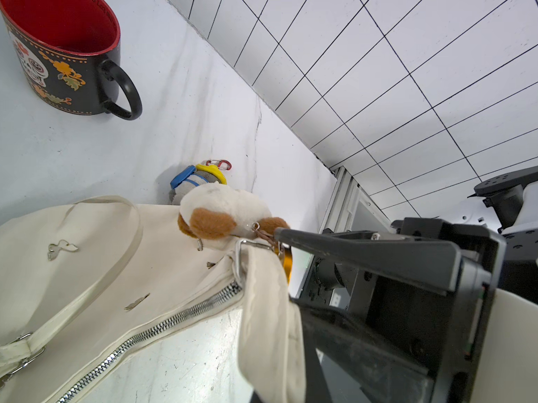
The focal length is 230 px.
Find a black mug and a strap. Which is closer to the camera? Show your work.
Black mug: at (64, 33), depth ≈ 28.5 cm
Strap: at (9, 356), depth ≈ 20.2 cm
Compare the depths: 20.2 < 28.5
Answer: strap
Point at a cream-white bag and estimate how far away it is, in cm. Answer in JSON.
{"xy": [83, 265], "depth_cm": 25.8}
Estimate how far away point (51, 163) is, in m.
0.300
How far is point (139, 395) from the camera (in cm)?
29.3
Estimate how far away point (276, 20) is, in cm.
46.3
